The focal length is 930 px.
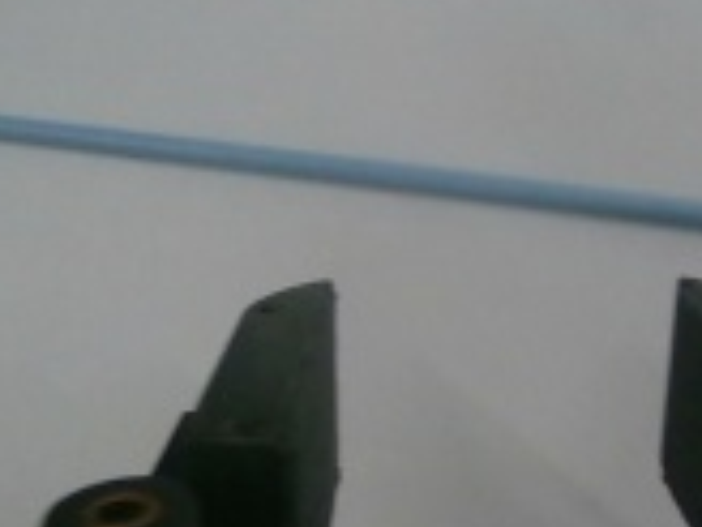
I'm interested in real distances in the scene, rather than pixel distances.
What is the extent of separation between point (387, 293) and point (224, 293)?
0.099ft

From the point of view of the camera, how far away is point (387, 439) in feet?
0.51

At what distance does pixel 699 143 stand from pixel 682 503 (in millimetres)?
90

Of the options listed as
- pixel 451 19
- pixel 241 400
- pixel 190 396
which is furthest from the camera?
pixel 451 19

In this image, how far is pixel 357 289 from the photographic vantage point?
0.17m

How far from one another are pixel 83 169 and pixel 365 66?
6.0cm

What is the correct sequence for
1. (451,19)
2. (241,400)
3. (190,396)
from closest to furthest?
(241,400), (190,396), (451,19)

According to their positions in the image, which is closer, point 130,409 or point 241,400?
point 241,400

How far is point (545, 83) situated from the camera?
18.0cm

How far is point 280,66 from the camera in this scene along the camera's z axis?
193mm

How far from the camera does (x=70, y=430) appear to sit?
166 millimetres

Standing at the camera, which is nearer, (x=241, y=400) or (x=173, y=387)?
(x=241, y=400)

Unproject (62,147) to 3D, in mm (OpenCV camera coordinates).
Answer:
(-58, -23, 194)

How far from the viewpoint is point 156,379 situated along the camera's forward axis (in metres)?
0.17

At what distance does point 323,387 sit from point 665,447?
4.1 cm

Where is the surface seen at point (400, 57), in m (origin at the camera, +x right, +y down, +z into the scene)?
(0.010, -0.041, 0.188)

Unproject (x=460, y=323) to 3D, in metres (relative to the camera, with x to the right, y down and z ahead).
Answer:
(0.019, 0.011, 0.161)

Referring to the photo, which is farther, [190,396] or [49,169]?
[49,169]

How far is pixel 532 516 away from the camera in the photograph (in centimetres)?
14.5

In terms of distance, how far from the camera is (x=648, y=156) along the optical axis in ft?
0.55

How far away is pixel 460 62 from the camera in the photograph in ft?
0.61

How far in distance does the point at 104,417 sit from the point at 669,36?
0.420ft

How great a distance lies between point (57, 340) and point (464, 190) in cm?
8.0
